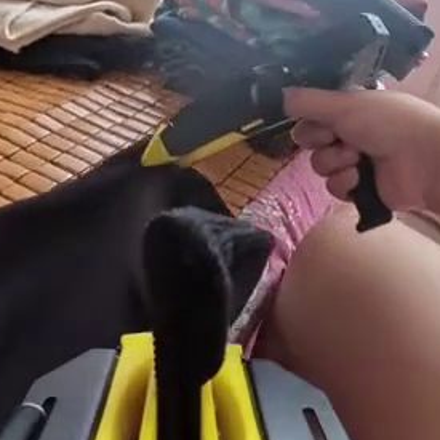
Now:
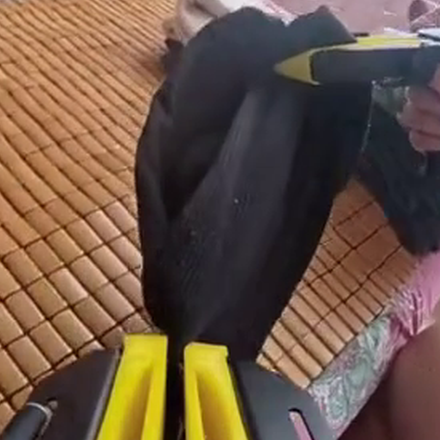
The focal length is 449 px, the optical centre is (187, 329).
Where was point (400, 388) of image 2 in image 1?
[279, 306]
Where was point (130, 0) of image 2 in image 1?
out of view
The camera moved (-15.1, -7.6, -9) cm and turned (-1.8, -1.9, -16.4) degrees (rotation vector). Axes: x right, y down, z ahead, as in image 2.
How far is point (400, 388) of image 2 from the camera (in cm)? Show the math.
Same point in image 1: (279, 306)
Lens distortion: too large to triangulate
Depth ≈ 49.8 cm
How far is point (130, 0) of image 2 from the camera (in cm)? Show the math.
Same point in image 1: out of view, so can't triangulate
Depth ≈ 76.7 cm
